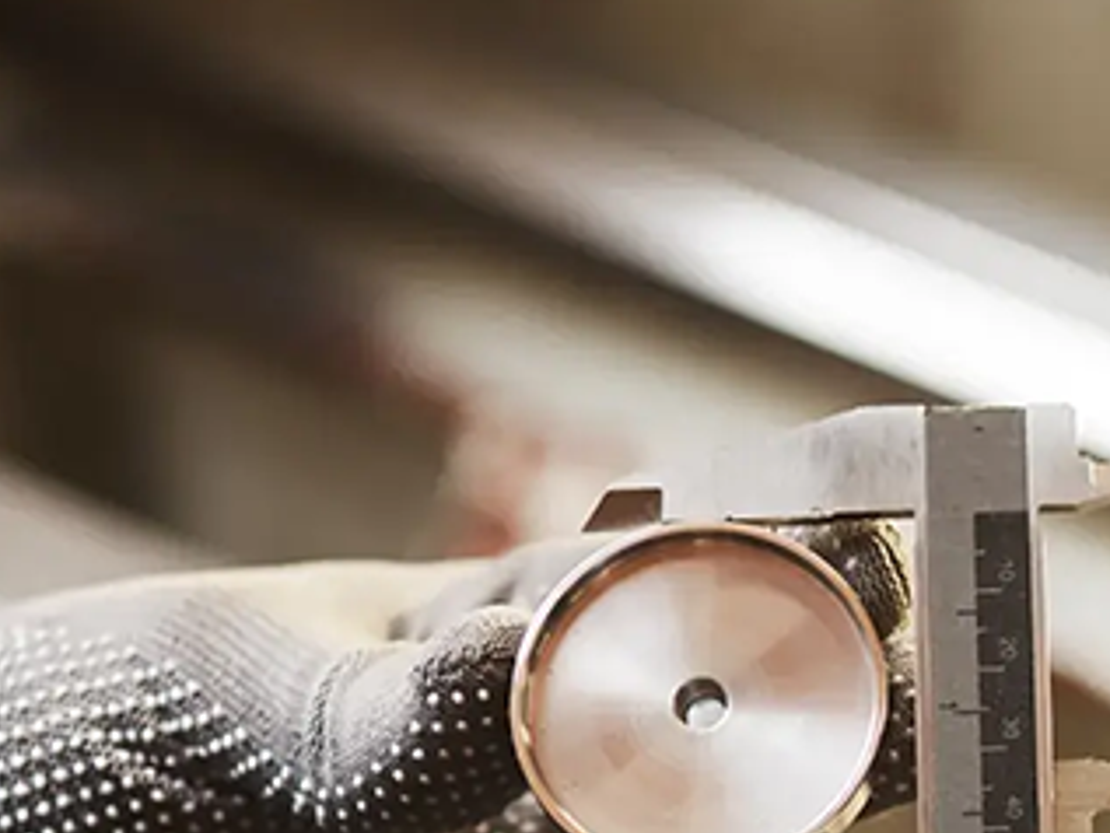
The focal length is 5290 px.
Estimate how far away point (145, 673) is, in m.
0.690
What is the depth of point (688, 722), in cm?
63.1
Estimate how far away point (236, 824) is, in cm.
69.0
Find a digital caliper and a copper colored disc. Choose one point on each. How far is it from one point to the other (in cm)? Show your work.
Digital caliper: at (782, 757), depth ≈ 62.9 cm
Copper colored disc: at (702, 701), depth ≈ 63.1 cm
Offset across the image ≈ 1.2 cm
Depth offset = 63.1 - 62.9 = 0.2 cm
Total distance = √(offset across the image² + depth offset²) = √(1.2² + 0.2²) = 1.2 cm
